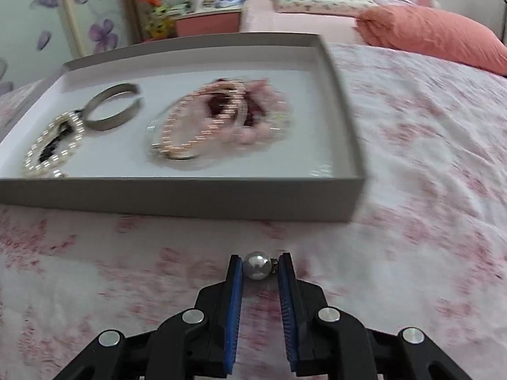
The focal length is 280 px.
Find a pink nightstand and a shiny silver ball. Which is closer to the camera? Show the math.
Pink nightstand: pixel (207, 21), depth ~ 156.1 cm
Shiny silver ball: pixel (257, 265), depth ~ 12.1 cm
Depths: 12.1 < 156.1
Closer: shiny silver ball
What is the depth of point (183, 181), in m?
0.121
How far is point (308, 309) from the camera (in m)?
0.084
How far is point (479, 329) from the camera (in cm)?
9.6
